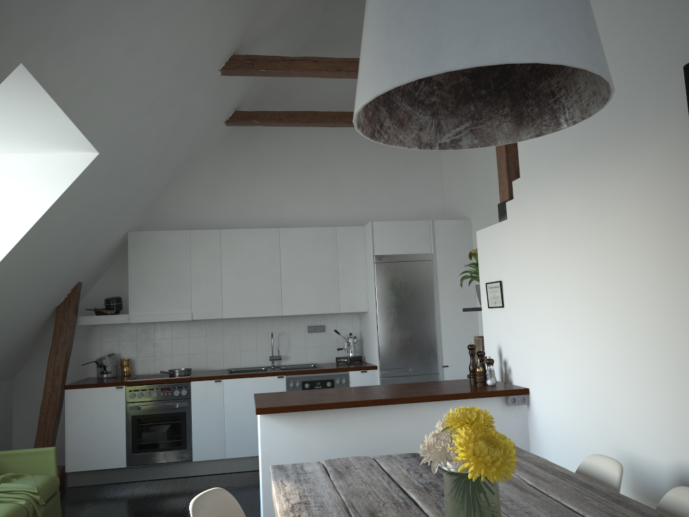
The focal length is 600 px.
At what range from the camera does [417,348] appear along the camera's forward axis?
19.6 ft

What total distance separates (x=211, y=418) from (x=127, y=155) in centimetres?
257

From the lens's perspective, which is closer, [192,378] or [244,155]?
[192,378]

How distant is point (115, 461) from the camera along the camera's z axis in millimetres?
5430

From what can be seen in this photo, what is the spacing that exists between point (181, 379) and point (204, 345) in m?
0.81

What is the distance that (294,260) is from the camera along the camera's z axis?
20.3ft

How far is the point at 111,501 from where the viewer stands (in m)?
4.89

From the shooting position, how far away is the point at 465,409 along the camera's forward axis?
1605mm

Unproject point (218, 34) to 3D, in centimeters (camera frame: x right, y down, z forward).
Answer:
(-93, -165, 439)

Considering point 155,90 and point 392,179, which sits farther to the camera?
point 392,179

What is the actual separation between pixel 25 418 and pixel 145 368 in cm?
125

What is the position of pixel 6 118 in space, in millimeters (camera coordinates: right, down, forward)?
(-1854, -769, 3271)

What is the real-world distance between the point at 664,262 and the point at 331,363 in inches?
172

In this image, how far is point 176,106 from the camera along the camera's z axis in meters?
4.68

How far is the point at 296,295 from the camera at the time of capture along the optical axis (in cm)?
614

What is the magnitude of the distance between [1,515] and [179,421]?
2.35 m

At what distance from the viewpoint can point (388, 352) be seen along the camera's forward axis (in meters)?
5.92

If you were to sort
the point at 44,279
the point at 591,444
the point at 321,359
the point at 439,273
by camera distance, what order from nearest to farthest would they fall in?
the point at 591,444
the point at 44,279
the point at 439,273
the point at 321,359

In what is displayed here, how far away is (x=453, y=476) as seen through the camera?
1.56 m

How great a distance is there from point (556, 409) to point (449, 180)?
12.8 feet

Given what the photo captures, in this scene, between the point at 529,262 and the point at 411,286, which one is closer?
the point at 529,262

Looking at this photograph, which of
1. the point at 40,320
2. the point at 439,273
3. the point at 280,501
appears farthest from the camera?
the point at 439,273

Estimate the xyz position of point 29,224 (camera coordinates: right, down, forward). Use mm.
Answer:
(-2054, -222, 3896)
